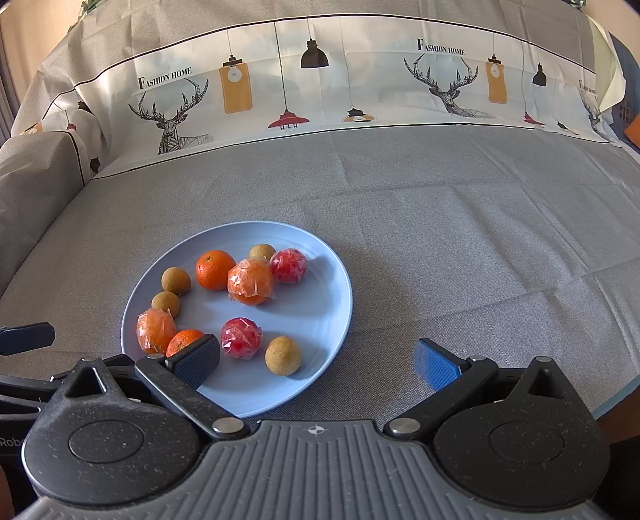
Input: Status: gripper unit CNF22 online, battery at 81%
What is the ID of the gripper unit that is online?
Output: CNF22
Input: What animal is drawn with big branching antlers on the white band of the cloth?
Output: It is a deer, shown as a stag's head with antlers.
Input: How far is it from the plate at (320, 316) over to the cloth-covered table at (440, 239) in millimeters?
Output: 152 mm.
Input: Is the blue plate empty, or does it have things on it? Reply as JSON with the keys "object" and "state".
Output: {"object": "blue plate", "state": "has things on it"}
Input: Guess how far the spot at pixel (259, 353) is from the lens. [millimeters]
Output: 218 mm.
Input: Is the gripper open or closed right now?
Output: It's open
